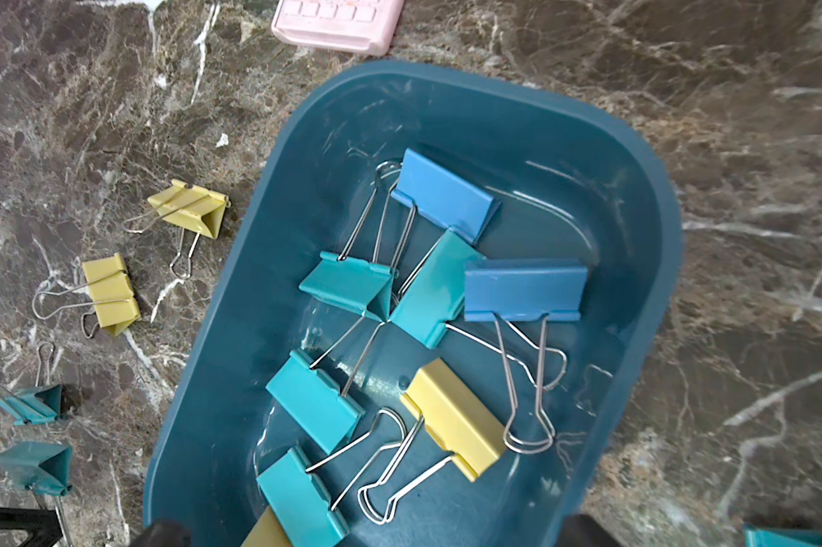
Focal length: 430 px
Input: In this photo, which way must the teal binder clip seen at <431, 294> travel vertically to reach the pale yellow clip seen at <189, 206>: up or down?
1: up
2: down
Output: 1
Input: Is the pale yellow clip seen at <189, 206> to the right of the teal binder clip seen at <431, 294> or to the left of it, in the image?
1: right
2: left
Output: 2
